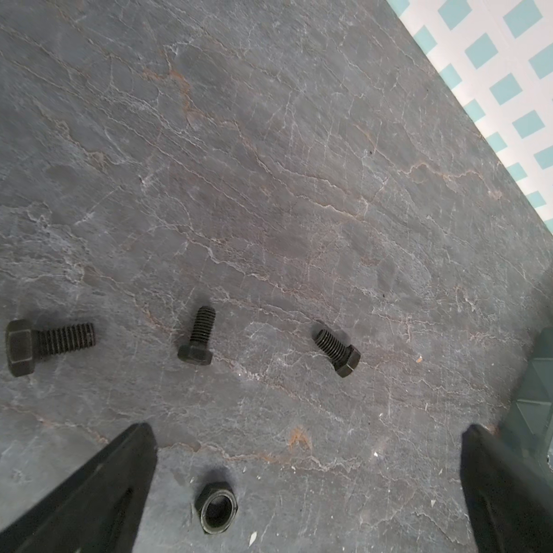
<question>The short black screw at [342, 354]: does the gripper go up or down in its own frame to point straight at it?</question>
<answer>down</answer>
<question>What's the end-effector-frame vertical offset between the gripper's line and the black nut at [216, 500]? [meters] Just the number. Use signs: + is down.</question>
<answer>0.110</answer>
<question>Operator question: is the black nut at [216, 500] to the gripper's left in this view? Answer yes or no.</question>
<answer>Yes</answer>
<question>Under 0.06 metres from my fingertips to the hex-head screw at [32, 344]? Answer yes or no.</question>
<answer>No</answer>
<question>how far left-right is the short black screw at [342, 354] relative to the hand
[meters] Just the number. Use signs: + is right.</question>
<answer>0.031</answer>
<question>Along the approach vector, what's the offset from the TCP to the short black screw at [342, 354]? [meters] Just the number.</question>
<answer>0.119</answer>
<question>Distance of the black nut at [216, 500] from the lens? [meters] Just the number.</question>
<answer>0.183</answer>
